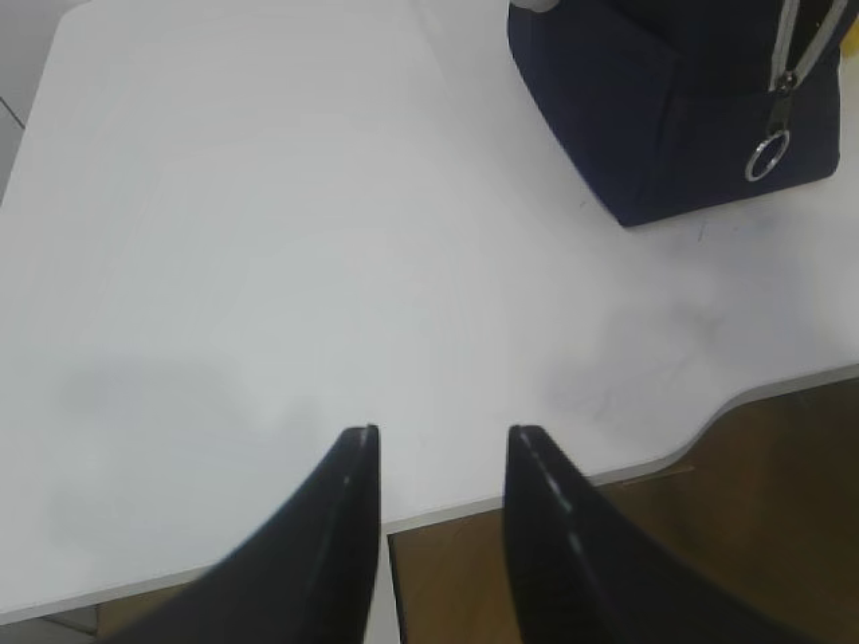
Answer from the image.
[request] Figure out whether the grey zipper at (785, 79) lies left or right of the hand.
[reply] right
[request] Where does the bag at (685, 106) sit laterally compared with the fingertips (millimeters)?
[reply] right by 120 millimeters
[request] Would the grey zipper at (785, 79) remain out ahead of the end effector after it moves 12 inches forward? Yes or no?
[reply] no
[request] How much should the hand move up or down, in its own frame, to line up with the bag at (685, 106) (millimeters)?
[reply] up by 48 millimeters
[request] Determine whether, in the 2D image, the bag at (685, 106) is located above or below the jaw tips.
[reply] above
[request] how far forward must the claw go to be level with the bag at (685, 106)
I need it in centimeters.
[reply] 23.9 centimeters
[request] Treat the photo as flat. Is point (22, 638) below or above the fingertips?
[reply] below
